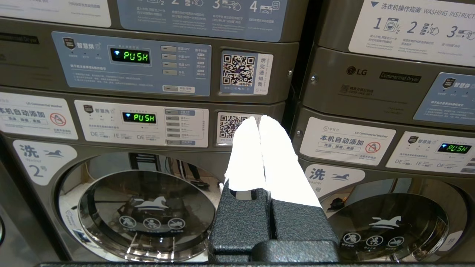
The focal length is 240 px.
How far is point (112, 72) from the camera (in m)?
0.469
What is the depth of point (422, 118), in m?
0.513
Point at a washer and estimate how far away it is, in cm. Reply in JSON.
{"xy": [390, 171], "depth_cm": 60.3}
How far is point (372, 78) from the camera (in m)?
0.470
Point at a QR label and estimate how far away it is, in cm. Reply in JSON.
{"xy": [238, 64], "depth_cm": 47.8}
